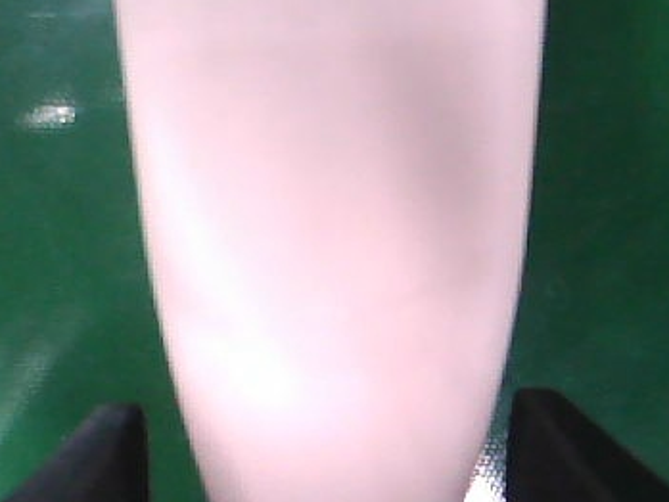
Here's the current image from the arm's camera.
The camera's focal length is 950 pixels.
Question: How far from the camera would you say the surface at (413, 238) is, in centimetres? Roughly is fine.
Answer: Roughly 10 cm.

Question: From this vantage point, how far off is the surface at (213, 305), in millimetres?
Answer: Roughly 99 mm.

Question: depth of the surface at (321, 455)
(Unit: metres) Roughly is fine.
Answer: 0.10 m.

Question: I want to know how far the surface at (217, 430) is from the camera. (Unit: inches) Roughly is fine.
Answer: I'd estimate 4 in.

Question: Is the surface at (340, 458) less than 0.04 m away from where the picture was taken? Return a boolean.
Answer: false

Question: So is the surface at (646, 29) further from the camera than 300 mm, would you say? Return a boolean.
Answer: false

